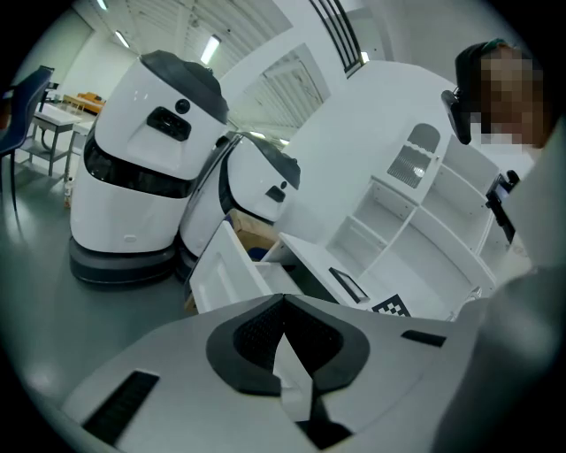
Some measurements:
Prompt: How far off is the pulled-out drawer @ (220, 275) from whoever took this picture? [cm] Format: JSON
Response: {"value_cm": 23.9}

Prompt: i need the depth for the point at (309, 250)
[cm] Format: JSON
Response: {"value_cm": 49.2}

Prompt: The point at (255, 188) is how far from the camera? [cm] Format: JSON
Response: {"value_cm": 69.9}

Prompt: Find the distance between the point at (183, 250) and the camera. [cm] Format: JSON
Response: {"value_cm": 73.1}

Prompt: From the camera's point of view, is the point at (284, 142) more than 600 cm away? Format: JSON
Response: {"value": false}

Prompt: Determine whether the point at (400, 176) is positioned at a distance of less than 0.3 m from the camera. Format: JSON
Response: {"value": false}

